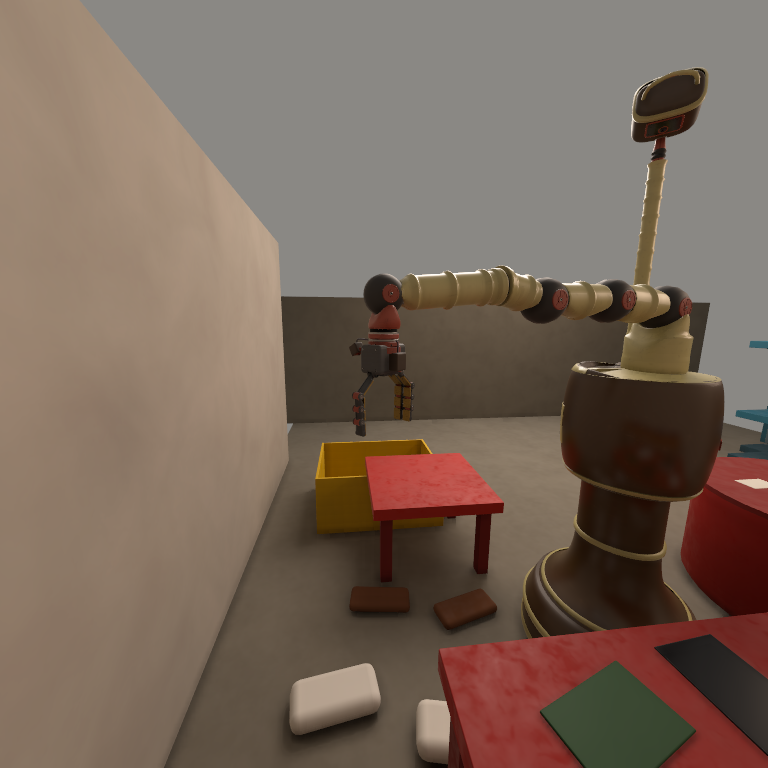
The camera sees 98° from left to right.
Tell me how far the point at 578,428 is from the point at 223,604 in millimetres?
1419

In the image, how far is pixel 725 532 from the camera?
1300mm

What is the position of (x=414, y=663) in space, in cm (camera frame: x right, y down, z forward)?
(10.2, 93.5, 111.0)

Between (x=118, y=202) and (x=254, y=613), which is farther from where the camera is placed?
(x=254, y=613)

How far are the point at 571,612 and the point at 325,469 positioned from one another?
1.584 metres

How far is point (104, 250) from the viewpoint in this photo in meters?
0.664

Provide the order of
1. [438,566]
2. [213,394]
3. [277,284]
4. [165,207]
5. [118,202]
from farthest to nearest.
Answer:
1. [277,284]
2. [438,566]
3. [213,394]
4. [165,207]
5. [118,202]

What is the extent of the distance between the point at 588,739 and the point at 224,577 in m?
1.227

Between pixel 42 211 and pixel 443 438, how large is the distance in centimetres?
310.6

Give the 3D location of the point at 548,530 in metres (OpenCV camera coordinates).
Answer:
(0.908, 0.809, 1.833)

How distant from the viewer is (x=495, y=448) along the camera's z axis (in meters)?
3.043

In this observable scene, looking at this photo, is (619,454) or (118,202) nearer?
(118,202)

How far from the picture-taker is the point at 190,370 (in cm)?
102.5

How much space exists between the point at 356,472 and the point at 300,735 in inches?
56.69

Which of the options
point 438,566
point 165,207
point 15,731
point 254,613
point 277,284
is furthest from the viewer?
point 277,284

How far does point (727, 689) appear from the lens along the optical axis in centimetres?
56.8

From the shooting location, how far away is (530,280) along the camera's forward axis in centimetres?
75.3

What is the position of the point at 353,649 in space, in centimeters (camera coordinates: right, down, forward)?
(-10.6, 92.5, 115.7)

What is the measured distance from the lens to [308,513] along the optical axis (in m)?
1.984

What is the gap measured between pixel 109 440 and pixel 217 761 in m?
0.892

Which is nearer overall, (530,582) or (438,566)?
(530,582)

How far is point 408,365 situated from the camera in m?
3.806

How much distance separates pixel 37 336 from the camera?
51.6 centimetres
